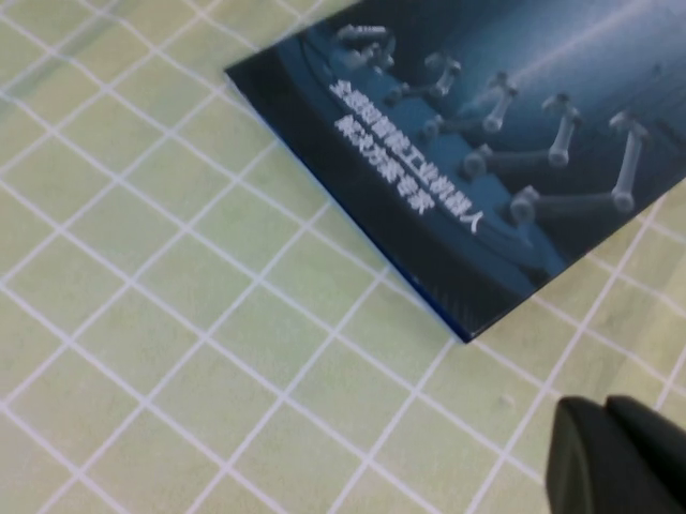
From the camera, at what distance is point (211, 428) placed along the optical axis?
29.5 centimetres

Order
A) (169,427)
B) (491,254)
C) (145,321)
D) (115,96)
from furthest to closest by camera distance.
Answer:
1. (115,96)
2. (491,254)
3. (145,321)
4. (169,427)

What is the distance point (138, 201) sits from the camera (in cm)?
34.3

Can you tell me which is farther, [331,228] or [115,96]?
[115,96]

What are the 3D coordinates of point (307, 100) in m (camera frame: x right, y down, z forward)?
(-0.018, -0.102, 0.376)

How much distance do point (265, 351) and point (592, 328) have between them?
165 mm

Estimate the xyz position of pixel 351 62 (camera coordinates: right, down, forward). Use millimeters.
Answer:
(8, -128, 390)

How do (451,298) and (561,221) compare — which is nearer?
(451,298)

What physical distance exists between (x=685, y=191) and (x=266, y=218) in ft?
0.777

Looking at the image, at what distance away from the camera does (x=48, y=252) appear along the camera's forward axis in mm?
328

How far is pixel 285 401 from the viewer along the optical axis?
30.2cm

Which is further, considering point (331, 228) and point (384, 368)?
point (331, 228)

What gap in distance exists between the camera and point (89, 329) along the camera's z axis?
312 mm

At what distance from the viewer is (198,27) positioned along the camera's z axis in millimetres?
396

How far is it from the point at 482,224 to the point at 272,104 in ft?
0.455

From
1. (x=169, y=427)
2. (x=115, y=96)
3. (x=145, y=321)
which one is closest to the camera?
(x=169, y=427)

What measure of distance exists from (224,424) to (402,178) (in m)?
0.163

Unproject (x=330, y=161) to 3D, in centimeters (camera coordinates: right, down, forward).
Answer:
(-0.4, -6.4, 35.9)

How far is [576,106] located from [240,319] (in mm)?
236

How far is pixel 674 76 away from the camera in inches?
15.86

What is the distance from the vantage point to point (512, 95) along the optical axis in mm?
387

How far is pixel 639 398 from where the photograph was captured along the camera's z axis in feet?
1.026
